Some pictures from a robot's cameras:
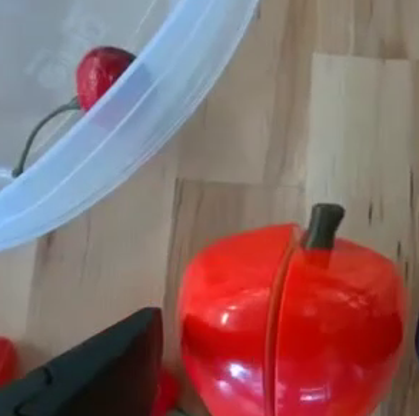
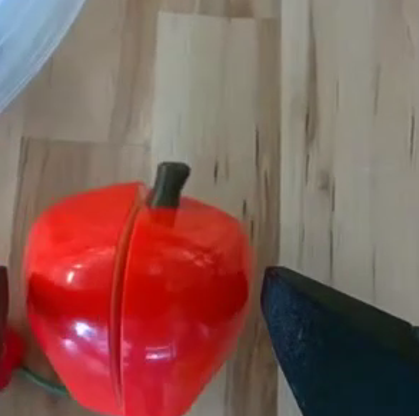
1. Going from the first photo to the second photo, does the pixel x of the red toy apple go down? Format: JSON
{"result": "yes"}
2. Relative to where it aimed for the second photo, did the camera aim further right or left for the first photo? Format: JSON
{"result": "left"}
